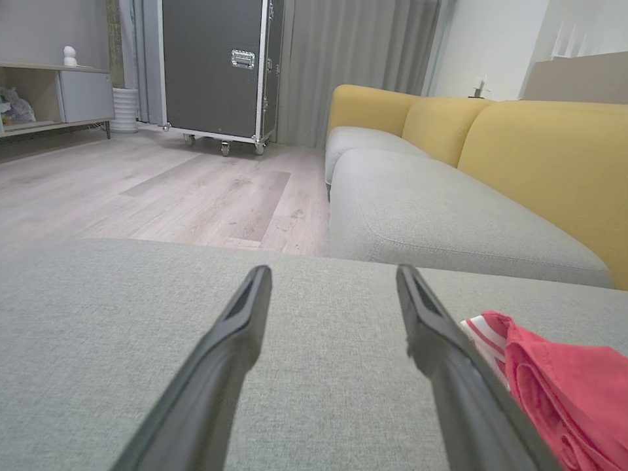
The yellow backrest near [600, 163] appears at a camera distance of 0.75 metres.
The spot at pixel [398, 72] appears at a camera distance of 3.34 metres.
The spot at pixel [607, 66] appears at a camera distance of 1.12 metres.
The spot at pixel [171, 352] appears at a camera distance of 0.23 metres.
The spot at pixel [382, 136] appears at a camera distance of 2.25 metres.
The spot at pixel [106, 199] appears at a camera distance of 1.47 metres.
